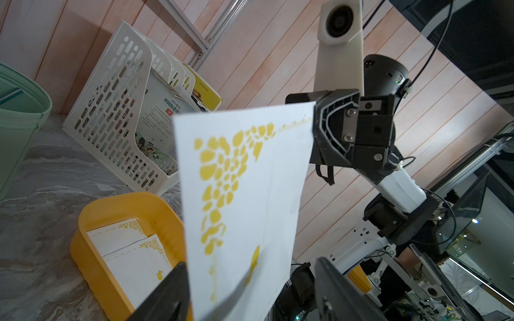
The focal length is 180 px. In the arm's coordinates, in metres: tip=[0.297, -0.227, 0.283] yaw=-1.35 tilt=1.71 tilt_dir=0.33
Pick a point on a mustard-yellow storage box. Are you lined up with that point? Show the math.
Mustard-yellow storage box: pixel (83, 250)
Going straight down, the gripper lands at: (249, 268)
Error right in the image ≈ -0.117 m
Error up in the image ≈ 0.127 m
Image right, in the arm's axes = (cos(yaw), sin(yaw)) = (cos(-1.35), sin(-1.35)) = (0.219, -0.976)
Image up, in the arm's axes = (-sin(yaw), cos(yaw)) = (0.976, 0.219)
Move = error right · image right + error up · image up = -0.117 · (0.219, -0.976) + 0.127 · (0.976, 0.219) = (0.098, 0.142) m
Target = tip + move = (0.297, -0.227) + (0.098, 0.142) = (0.395, -0.085) m
Length of the move = √(0.098² + 0.142²) = 0.173 m
Lined up (within 0.02 m)? 0.173 ≥ 0.02, so no
